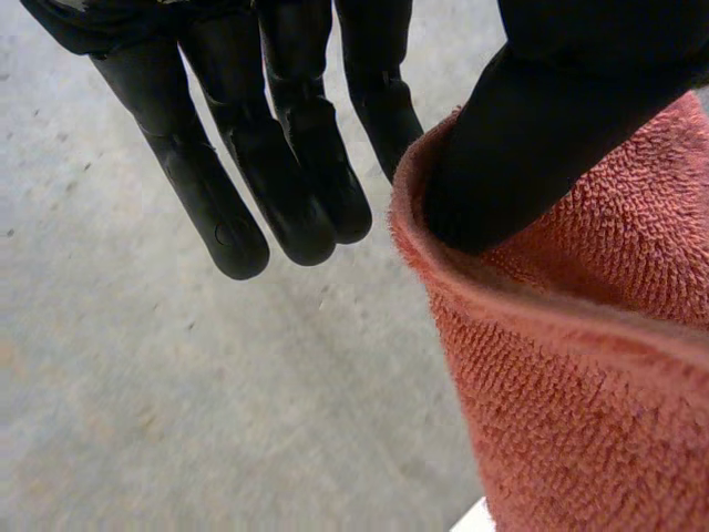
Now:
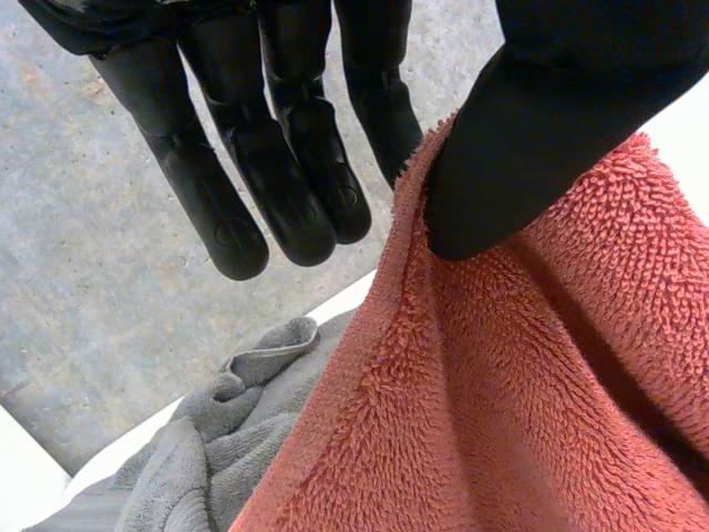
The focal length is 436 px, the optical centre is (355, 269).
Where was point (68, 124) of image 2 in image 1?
[120, 457]
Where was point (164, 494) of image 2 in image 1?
out of view
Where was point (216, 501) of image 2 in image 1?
out of view
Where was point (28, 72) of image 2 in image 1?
[92, 415]
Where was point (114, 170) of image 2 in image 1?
[158, 495]
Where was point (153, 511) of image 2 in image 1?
out of view
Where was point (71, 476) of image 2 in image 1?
out of view
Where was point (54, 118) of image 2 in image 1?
[109, 452]
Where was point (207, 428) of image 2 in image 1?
out of view
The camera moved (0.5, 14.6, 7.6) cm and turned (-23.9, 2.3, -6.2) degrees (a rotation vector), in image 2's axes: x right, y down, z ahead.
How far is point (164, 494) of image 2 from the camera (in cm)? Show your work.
Same point in image 1: out of view, so can't triangulate
Estimated depth ≈ 28.7 cm
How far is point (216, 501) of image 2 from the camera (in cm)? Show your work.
Same point in image 1: out of view, so can't triangulate
Estimated depth ≈ 31.9 cm
